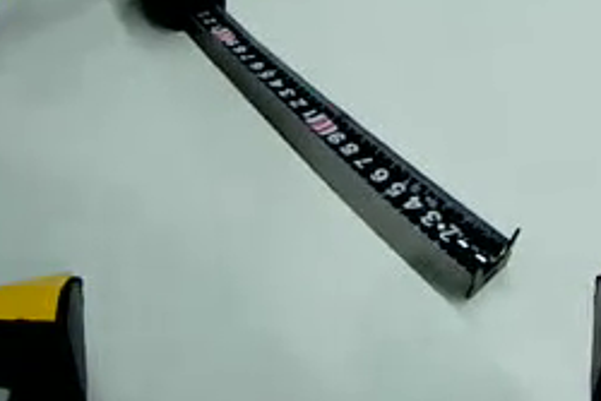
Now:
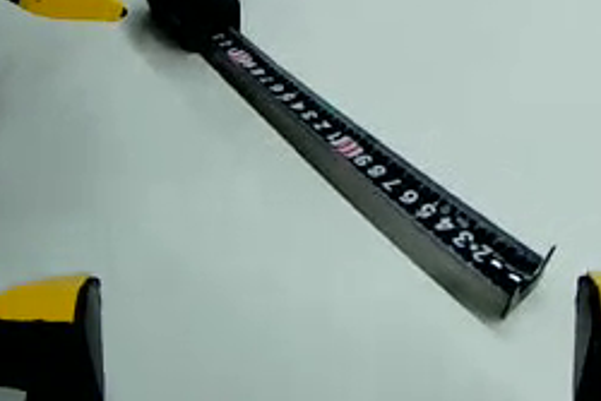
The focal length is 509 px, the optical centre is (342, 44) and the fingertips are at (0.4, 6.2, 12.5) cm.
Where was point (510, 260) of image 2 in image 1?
[476, 240]
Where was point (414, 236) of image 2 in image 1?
[385, 215]
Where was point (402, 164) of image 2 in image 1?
[374, 142]
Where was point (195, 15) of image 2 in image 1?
out of view
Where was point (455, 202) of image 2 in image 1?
[424, 181]
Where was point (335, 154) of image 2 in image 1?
[310, 132]
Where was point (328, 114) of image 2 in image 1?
[304, 91]
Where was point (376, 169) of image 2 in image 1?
[349, 147]
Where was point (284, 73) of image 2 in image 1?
[264, 50]
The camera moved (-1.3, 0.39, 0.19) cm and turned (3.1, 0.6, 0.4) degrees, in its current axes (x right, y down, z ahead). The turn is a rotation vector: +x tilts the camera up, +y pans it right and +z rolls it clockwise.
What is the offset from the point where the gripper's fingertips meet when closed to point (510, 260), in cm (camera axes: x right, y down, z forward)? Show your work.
Match in image 1: (476, 240)
Lens distortion: too large to triangulate
Depth by eye: about 16.7 cm
Right of the camera: about 6.1 cm
Down from the camera: about 7.9 cm
Offset = (right, down, depth) - fingertips = (6.1, 7.9, 16.7) - (0.4, 6.2, 12.5) = (5.7, 1.7, 4.2) cm
Is that point where the fingertips would close? no
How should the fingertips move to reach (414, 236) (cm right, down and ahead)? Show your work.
Match in image 1: (385, 215)
Lens distortion: too large to triangulate
Depth by eye: about 18.8 cm
Right of the camera: about 2.8 cm
Down from the camera: about 7.5 cm
Offset = (right, down, depth) - fingertips = (2.8, 7.5, 18.8) - (0.4, 6.2, 12.5) = (2.4, 1.3, 6.3) cm
Is that point where the fingertips would close? no
